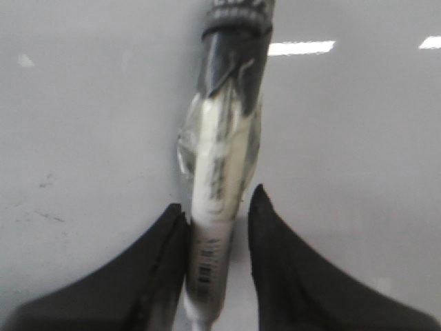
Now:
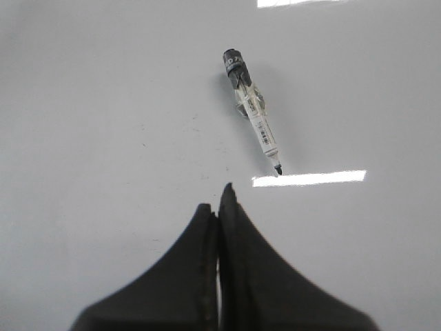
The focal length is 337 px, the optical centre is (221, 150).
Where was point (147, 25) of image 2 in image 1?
out of view
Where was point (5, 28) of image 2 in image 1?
out of view
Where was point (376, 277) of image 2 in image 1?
out of view
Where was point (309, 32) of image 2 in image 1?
out of view
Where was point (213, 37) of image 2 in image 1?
out of view
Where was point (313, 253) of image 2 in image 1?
out of view
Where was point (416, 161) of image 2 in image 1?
out of view
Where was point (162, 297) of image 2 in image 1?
on the gripper
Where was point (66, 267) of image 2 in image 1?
out of view
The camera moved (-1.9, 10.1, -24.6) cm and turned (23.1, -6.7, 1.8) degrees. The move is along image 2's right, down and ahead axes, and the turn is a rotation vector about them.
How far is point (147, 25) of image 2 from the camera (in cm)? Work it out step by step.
In image 1: out of view, so can't triangulate
Depth ≈ 38.1 cm
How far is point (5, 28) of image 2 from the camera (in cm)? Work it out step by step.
In image 1: out of view, so can't triangulate
Depth ≈ 38.4 cm
